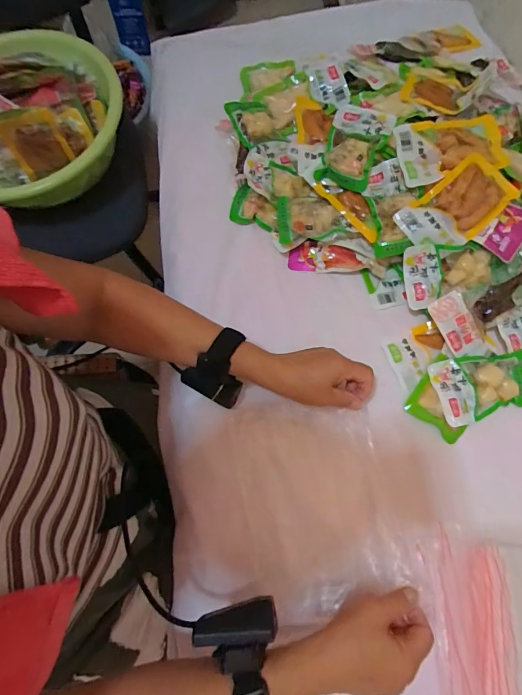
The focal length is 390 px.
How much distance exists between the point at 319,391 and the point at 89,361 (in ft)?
1.346

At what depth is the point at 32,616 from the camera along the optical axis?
258 mm

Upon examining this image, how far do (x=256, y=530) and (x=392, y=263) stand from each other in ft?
1.276

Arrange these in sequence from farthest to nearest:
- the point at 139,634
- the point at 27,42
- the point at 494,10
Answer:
the point at 494,10 → the point at 27,42 → the point at 139,634

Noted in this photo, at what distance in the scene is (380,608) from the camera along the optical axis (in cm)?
35.1

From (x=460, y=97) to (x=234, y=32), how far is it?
401 mm

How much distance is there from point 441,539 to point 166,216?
552 mm

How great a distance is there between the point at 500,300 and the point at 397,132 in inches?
9.85

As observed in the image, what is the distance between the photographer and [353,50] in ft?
2.146

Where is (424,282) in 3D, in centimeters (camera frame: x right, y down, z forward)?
(21.0, -8.4, 49.6)

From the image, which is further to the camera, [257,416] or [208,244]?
[208,244]

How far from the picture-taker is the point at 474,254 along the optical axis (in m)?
0.483

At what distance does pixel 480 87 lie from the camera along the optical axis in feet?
1.774

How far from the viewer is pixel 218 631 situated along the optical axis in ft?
1.073

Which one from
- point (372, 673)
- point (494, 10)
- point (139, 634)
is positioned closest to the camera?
point (372, 673)

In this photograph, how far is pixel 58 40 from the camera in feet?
2.183

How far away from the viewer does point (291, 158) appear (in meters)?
0.570

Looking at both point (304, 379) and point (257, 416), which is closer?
point (304, 379)

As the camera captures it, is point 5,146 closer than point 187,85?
Yes

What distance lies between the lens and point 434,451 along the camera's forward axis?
0.472 m

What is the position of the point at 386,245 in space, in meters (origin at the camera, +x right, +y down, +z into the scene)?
(0.162, -0.131, 0.497)

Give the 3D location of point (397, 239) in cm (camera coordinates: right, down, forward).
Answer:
(17.3, -13.7, 49.2)

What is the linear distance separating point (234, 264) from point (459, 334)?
0.312m
